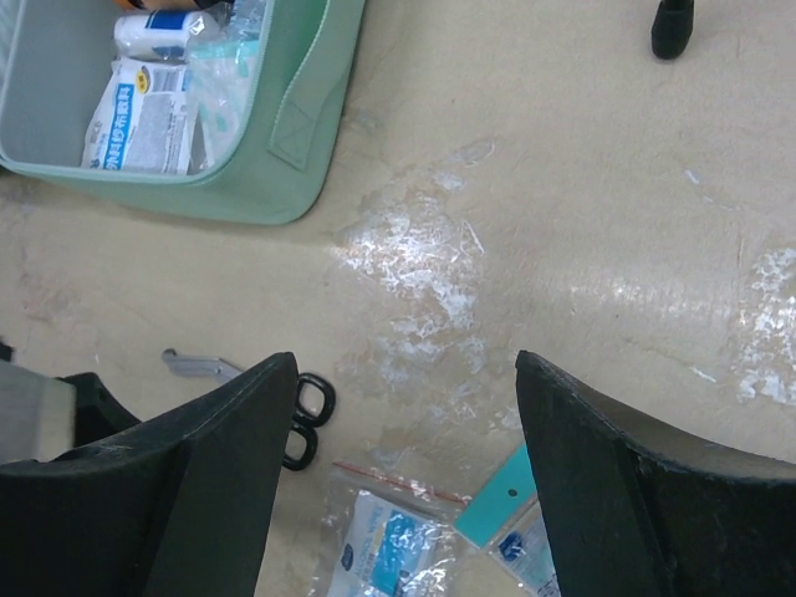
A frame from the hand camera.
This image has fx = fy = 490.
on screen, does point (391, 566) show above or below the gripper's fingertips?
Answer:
below
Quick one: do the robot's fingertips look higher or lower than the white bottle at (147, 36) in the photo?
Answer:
lower
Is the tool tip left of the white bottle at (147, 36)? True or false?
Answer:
false
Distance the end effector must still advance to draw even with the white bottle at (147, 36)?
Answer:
28.6 cm
